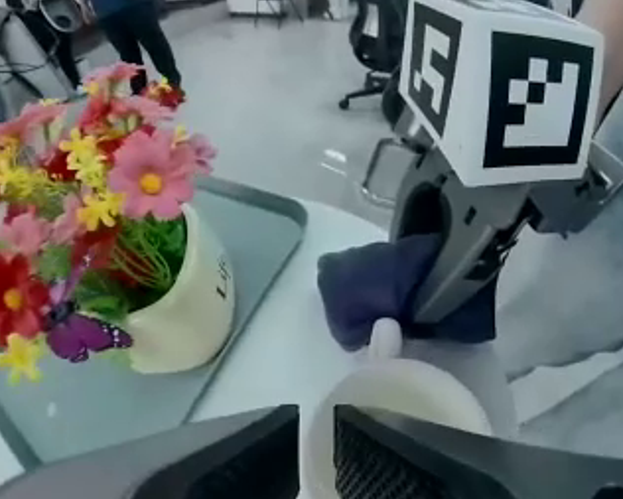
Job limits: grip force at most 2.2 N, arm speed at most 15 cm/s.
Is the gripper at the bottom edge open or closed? Almost closed
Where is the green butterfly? The butterfly is purple, by the flowers
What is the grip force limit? The grip force limit is 2.2 N.
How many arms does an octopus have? An octopus has eight arms.
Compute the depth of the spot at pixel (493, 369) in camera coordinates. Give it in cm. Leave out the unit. 19.8
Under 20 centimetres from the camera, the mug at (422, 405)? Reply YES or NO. YES
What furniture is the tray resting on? Table
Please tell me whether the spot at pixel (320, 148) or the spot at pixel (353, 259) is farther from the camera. spot at pixel (320, 148)
